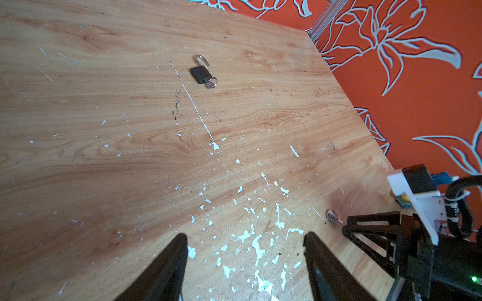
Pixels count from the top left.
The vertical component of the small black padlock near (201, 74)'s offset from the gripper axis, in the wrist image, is 5.6 centimeters up.
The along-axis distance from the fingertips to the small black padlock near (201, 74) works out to 27.7 centimeters.
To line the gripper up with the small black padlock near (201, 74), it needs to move 7.8 centimeters left.
